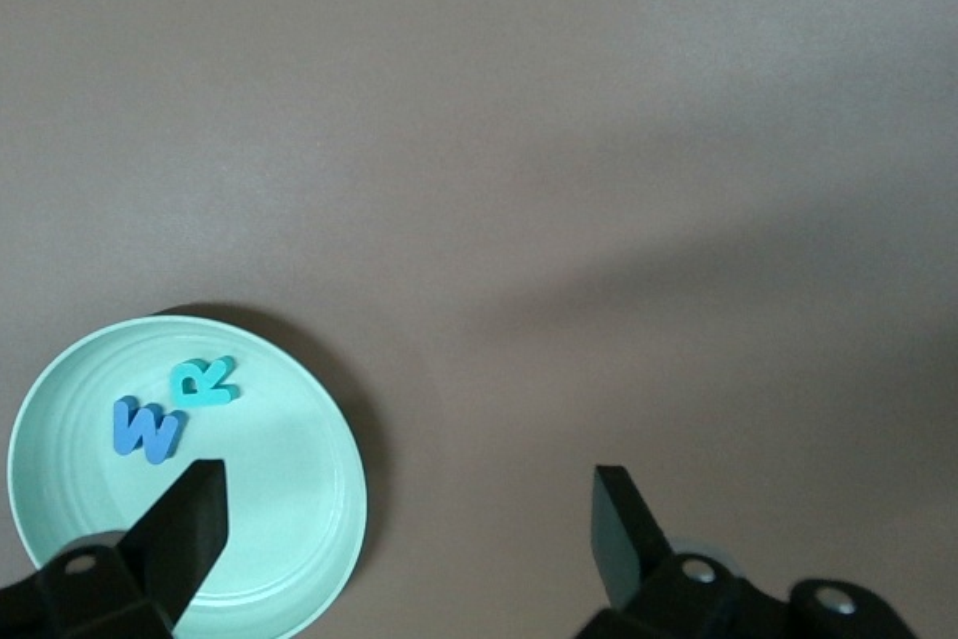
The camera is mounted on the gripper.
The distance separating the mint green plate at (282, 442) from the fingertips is twenty-one centimetres.
